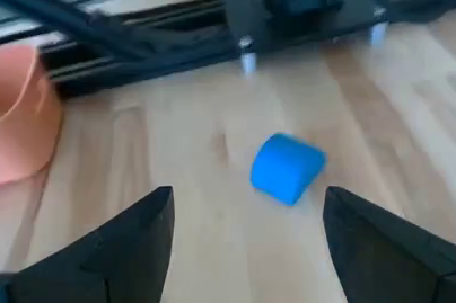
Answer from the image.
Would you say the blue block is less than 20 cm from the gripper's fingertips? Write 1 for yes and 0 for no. 1
